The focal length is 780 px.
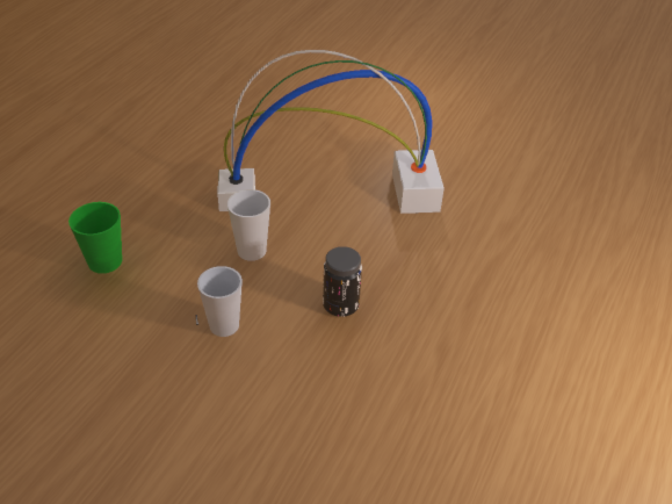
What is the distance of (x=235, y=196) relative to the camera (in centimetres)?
133.7

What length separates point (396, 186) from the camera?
4.978ft

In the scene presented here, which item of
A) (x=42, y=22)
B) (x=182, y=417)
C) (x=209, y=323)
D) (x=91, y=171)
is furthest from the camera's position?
(x=42, y=22)

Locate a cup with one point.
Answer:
(250,227)

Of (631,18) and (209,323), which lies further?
(631,18)

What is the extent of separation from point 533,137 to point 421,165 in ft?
1.099

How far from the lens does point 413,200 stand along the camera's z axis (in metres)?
1.459

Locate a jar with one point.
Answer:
(341,281)

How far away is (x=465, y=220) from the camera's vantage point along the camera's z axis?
4.834ft

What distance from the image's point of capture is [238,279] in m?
1.214

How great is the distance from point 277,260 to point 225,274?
16.8cm

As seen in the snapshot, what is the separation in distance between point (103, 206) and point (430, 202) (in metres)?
0.588

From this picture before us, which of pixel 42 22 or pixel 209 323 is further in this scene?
pixel 42 22

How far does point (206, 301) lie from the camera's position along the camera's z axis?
1.191 meters

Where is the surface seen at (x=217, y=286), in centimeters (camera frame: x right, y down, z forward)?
(-18.8, 5.4, 124.2)

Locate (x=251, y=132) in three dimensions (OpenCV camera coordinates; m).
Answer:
(-0.149, -0.210, 1.379)

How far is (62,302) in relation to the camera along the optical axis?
1.294m

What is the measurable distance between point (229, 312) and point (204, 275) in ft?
0.227

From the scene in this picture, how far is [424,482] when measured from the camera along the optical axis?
1077mm
